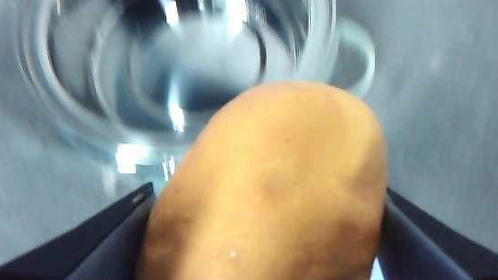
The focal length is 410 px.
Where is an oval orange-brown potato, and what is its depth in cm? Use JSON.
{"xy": [268, 210], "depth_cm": 9.2}
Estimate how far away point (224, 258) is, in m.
0.088
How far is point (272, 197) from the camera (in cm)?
9.3
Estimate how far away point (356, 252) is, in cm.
9.9
